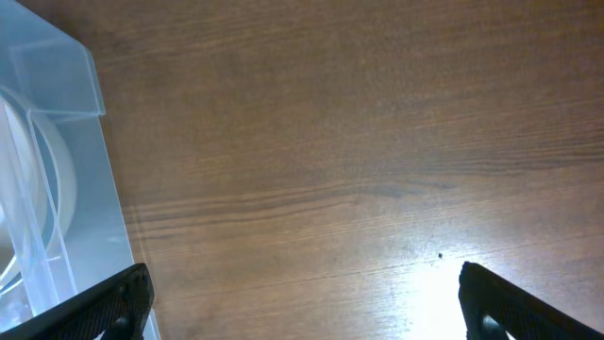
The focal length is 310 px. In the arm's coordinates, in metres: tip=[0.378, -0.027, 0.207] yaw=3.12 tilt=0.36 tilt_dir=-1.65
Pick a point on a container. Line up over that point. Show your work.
Container: pixel (42, 94)
Where the gripper would land: (295, 189)
Offset right in the image ≈ -0.243 m
Offset up in the image ≈ 0.091 m
Image right, in the arm's axes = (cos(yaw), sin(yaw)) = (cos(3.12), sin(3.12)) = (-1.000, 0.022)
Image up, in the arm's axes = (-sin(yaw), cos(yaw)) = (-0.022, -1.000)
Move = offset right × image right + offset up × image up = -0.243 × (-1.000, 0.022) + 0.091 × (-0.022, -1.000) = (0.241, -0.096) m
Target = tip + move = (0.378, -0.027) + (0.241, -0.096) = (0.619, -0.123) m
Distance to move = √(0.241² + (-0.096)²) = 0.259 m
Lined up before the move (within 0.02 m)? 0.259 ≥ 0.02, so no
